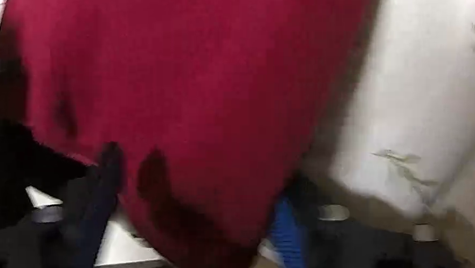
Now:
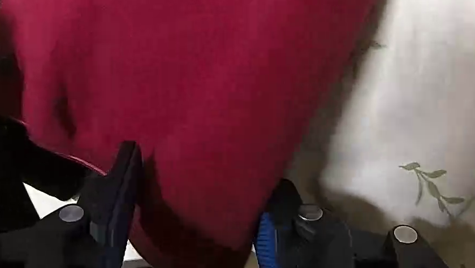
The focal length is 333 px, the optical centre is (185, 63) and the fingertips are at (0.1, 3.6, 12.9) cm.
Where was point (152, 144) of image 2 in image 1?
[148, 143]
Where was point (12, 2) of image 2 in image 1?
[16, 8]
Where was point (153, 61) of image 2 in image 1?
[153, 64]
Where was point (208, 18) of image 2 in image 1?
[203, 17]
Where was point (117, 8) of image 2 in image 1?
[116, 12]
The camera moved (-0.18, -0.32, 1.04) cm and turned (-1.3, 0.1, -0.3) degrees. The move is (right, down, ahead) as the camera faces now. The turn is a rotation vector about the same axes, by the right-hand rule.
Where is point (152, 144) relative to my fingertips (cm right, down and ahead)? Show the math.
Match in image 1: (148, 143)
Lens distortion: too large to triangulate
Depth: about 11.6 cm
Right of the camera = (x - centre x) * depth / focal length = (152 - 185) * 11.6 / 333 = -1.1 cm
Down from the camera = (y - centre y) * depth / focal length = (144 - 63) * 11.6 / 333 = 2.8 cm
From the fingertips = (right, down, depth) - fingertips = (-1.1, 2.8, 11.6) - (0.1, 3.6, 12.9) = (-1.2, -0.8, -1.3) cm
Would closing now pinch that exact spot? maybe
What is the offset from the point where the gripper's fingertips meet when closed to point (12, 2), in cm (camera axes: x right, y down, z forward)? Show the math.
Match in image 1: (16, 8)
Lens distortion: too large to triangulate
Depth: about 26.0 cm
Right of the camera: about -15.2 cm
Down from the camera: about -5.3 cm
From the fingertips = (right, down, depth) - fingertips = (-15.2, -5.3, 26.0) - (0.1, 3.6, 12.9) = (-15.3, -8.9, 13.1) cm
Would closing now pinch that exact spot? no
